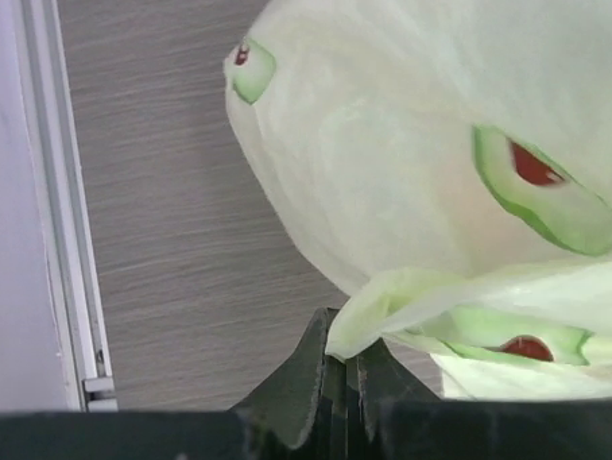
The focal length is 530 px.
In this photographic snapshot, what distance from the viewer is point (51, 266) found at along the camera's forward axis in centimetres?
46.9

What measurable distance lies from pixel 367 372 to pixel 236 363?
32.2 cm

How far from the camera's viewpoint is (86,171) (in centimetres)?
43.1

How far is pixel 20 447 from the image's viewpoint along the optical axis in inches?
1.34

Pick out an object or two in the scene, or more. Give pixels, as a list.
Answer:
- bag (503, 130)

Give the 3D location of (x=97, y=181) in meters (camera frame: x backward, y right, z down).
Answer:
(-0.429, -0.161, -0.037)

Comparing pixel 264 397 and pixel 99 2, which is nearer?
pixel 264 397

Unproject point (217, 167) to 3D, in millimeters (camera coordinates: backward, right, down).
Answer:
(-409, -66, -46)

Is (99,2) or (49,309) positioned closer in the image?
(99,2)

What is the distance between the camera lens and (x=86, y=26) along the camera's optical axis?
43.6 cm

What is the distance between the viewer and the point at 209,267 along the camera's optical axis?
1.338 feet

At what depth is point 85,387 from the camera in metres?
0.447

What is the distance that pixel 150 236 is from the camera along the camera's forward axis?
0.418 metres

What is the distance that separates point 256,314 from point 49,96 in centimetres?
25.2

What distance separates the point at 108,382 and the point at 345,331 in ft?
1.215

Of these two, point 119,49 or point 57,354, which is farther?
point 57,354

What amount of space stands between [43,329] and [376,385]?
1.479 ft

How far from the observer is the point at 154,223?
16.46 inches
